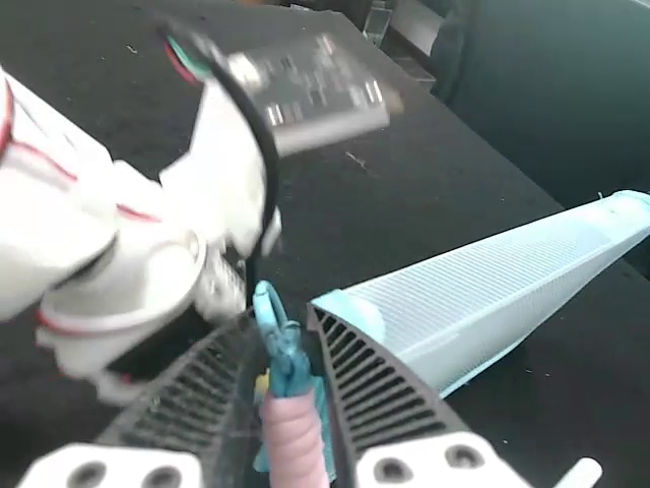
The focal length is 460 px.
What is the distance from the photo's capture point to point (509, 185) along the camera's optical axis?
43.8 centimetres

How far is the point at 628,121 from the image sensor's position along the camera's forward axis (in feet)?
1.906

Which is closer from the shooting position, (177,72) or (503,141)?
(177,72)

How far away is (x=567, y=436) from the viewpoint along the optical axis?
0.266 meters

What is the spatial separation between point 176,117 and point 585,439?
1.189 feet

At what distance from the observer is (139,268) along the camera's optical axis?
12.8 centimetres

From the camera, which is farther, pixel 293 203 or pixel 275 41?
pixel 275 41

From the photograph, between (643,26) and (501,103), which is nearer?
(643,26)

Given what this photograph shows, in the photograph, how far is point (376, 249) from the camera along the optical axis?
331 millimetres

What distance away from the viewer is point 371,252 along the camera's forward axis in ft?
1.075

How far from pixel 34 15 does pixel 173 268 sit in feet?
1.381

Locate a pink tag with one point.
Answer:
[293, 438]

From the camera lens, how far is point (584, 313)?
342 millimetres

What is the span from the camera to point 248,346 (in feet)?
0.352

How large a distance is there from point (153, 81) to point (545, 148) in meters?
0.537

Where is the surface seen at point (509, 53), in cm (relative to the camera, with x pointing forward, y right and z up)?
(66.4, 27.2, 26.4)

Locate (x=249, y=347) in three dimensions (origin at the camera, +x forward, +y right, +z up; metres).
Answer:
(0.107, -0.016, -0.025)

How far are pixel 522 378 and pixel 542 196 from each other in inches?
8.51
